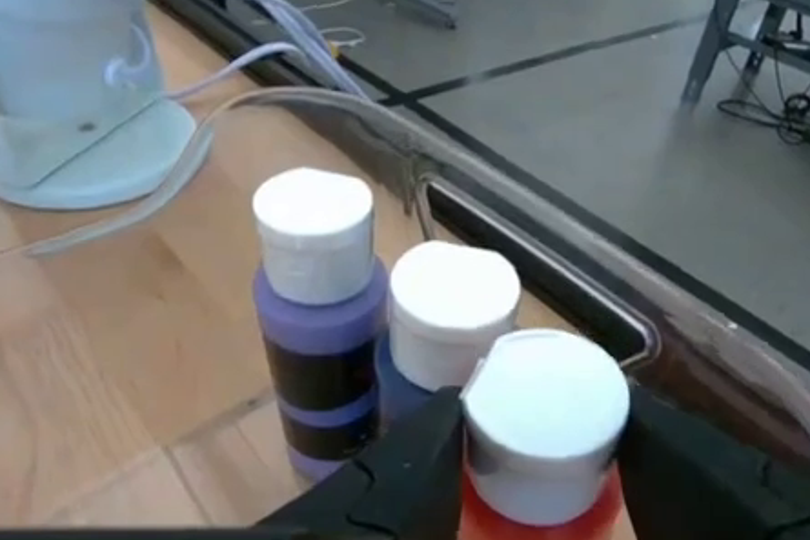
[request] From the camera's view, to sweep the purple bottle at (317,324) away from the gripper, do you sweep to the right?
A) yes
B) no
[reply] B
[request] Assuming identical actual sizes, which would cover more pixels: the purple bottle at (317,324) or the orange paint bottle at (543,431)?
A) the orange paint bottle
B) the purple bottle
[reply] A
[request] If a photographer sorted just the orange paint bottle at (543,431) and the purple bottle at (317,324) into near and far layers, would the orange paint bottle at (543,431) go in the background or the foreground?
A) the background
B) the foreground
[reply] B
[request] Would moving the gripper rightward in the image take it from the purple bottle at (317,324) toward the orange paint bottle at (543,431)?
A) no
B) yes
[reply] B
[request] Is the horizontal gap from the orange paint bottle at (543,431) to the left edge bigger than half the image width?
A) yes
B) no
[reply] A
